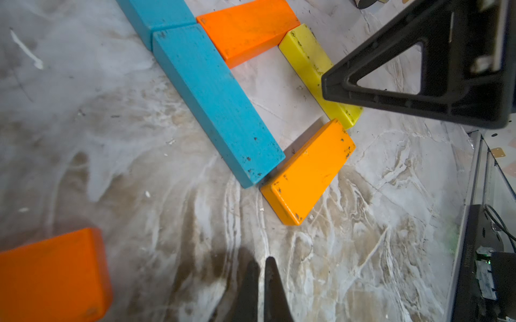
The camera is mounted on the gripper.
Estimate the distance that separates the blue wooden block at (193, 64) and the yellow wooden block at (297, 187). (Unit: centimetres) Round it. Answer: 9 cm
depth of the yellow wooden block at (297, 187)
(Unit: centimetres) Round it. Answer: 11 cm
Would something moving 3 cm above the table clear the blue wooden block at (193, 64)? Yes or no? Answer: yes
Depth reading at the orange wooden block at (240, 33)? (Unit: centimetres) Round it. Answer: 12 cm
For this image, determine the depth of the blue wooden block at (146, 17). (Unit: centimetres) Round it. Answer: 9 cm
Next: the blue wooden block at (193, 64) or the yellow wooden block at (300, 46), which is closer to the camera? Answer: the blue wooden block
